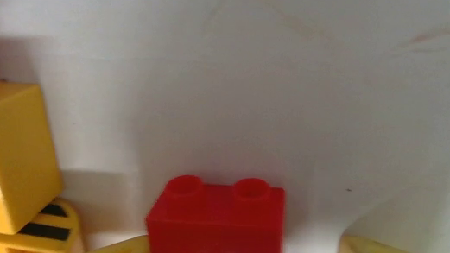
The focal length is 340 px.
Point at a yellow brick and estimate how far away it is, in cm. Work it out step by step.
Position in the image: (17, 179)
Edge pixels: (17, 84), (17, 230)
Size in the image = 230 - 84 = 146 px
Physical size: about 3.5 cm
Distance from the camera = focal length * physical size / size in the image = 340 * 3.5 / 146 = 8.2 cm
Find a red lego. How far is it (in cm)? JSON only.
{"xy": [217, 235], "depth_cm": 7.4}
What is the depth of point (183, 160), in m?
0.09
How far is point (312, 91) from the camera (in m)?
0.07
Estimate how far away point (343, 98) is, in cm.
7.3
